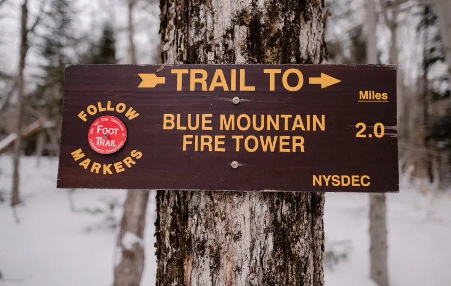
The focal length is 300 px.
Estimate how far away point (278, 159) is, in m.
0.554
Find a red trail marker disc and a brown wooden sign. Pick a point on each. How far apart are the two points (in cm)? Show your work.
Red trail marker disc: pixel (107, 134), depth ≈ 57.7 cm
Brown wooden sign: pixel (230, 128), depth ≈ 56.0 cm
Gap in the image plane ≈ 23.6 cm
Depth gap = 57.7 - 56.0 = 1.7 cm
Total distance = √(gap in the image plane² + depth gap²) = √(23.6² + 1.7²) = 23.7 cm
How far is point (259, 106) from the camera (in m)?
0.566
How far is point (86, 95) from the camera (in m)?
0.588
